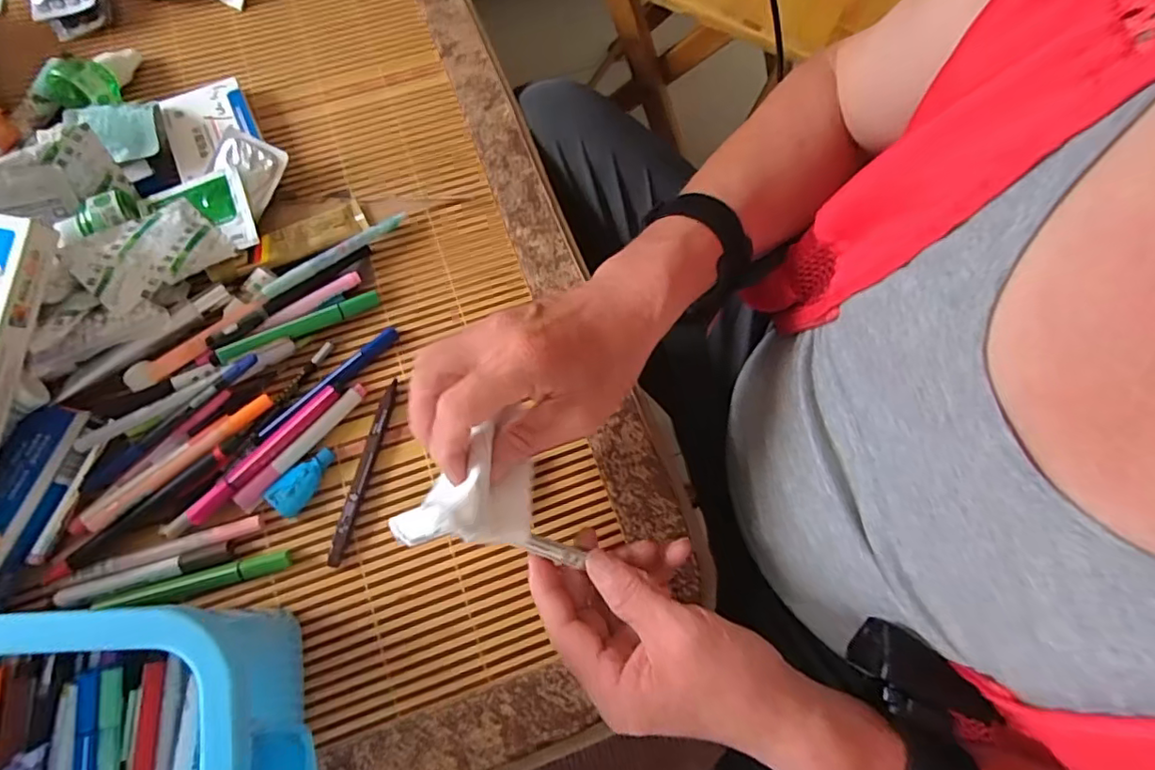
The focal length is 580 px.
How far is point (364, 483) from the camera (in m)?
0.41
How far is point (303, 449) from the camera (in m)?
0.41
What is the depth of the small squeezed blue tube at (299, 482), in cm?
40.8
